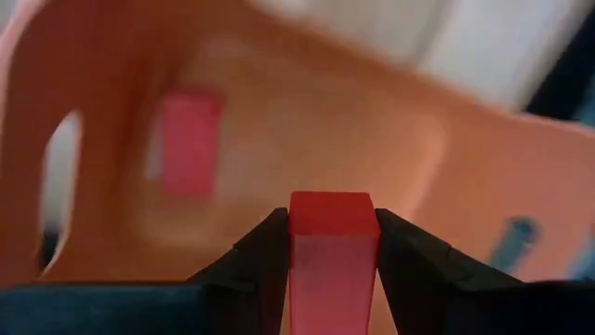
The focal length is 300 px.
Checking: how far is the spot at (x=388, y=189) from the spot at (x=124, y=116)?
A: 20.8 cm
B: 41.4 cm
A
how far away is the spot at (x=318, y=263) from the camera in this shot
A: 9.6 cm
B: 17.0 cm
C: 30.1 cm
A
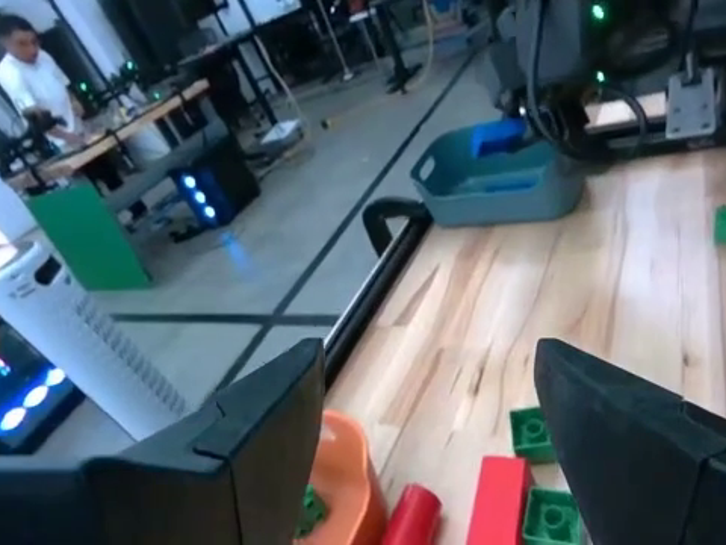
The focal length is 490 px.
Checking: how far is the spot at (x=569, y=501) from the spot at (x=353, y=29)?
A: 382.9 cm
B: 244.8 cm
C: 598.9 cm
C
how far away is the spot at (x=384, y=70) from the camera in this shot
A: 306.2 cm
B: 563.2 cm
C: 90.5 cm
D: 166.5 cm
B
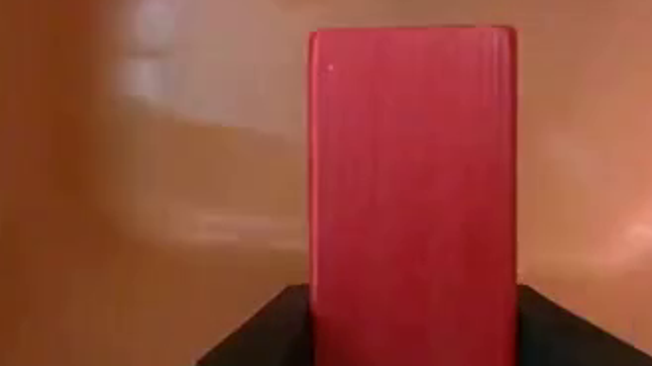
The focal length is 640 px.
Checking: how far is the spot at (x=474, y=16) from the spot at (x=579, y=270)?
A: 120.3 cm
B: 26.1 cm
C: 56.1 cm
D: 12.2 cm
D
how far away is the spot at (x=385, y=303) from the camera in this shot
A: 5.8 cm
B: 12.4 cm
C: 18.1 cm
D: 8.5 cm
D
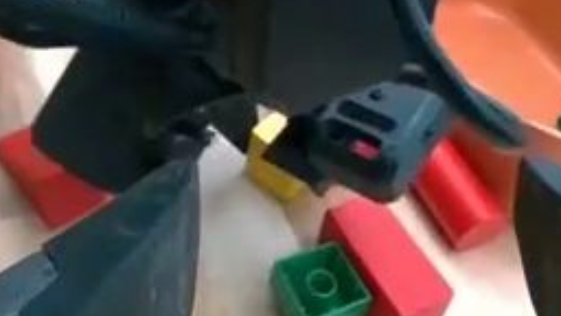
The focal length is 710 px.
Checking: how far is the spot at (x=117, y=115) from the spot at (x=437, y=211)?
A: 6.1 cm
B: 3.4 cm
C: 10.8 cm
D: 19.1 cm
D
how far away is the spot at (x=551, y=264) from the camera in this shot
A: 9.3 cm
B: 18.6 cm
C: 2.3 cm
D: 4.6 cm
A
